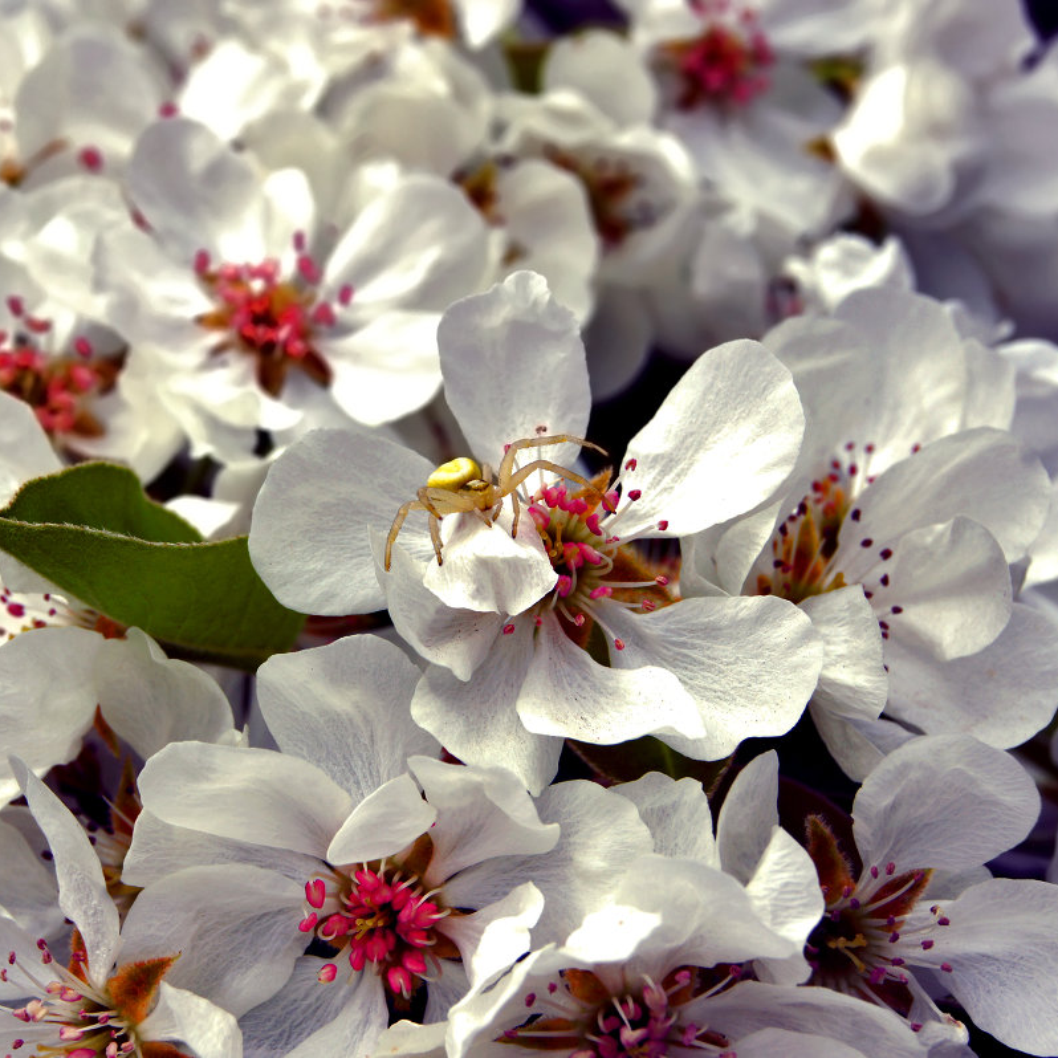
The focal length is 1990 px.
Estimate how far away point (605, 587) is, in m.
0.113
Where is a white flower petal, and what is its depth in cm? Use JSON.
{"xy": [727, 663], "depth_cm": 11.0}
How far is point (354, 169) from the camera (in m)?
0.148
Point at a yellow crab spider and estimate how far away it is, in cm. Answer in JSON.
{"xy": [480, 488], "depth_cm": 10.9}
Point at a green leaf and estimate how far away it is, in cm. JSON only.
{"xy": [137, 565], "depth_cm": 11.1}
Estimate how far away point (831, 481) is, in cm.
12.2
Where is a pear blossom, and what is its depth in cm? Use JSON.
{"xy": [554, 550], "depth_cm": 11.5}
